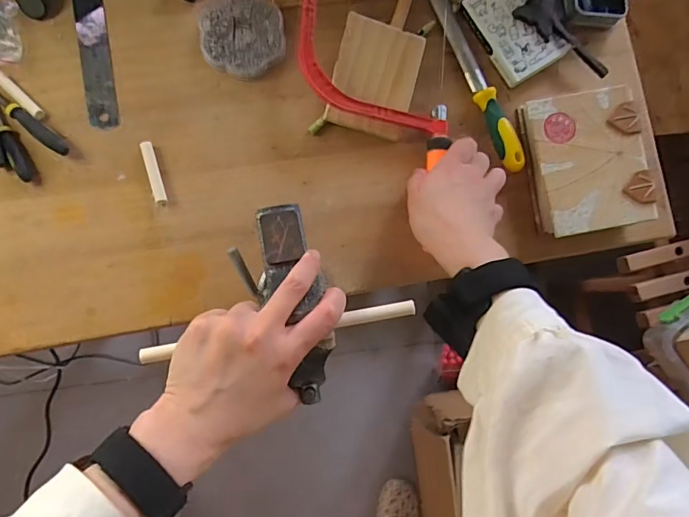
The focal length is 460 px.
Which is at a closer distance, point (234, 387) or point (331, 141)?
point (234, 387)

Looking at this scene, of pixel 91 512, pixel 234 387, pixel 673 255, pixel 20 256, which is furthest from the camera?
pixel 673 255

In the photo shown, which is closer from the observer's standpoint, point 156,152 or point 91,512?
point 91,512

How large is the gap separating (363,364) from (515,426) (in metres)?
0.810

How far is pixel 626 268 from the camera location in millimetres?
697

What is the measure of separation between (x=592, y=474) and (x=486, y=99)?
33.9 centimetres

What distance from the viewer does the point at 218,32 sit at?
1.398ft

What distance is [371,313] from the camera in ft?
1.108

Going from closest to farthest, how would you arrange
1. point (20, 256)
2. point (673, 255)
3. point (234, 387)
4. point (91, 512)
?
1. point (91, 512)
2. point (234, 387)
3. point (20, 256)
4. point (673, 255)

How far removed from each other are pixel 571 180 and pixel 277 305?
294 millimetres

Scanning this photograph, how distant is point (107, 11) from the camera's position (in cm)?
42.7

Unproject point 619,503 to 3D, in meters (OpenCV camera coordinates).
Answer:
(0.123, 0.109, 0.205)

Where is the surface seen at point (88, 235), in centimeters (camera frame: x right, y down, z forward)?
(-22.3, -2.0, 40.5)

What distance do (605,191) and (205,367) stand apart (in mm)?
372

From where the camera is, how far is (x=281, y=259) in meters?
0.350

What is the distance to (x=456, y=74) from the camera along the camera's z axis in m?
0.452

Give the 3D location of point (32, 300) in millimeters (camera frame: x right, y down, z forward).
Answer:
(-267, 36, 400)

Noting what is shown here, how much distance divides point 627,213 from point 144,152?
438 millimetres

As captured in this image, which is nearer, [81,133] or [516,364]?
[516,364]

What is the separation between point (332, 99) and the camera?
1.338ft

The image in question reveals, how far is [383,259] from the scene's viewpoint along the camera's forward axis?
1.406 feet

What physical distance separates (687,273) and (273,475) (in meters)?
0.881

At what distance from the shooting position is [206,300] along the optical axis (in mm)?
413
